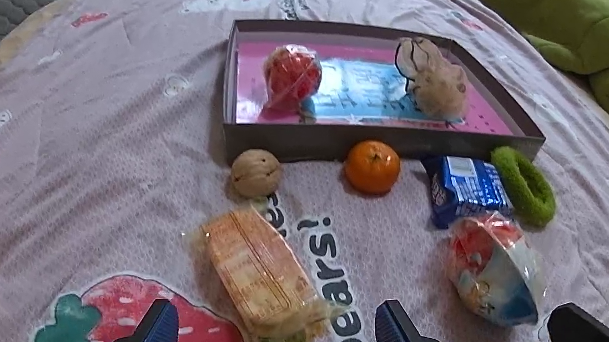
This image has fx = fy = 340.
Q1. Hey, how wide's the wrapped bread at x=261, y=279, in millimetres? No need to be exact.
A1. 39 mm

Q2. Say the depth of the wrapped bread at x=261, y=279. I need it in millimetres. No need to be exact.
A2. 161 mm

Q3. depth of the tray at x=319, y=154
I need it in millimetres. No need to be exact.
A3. 251 mm

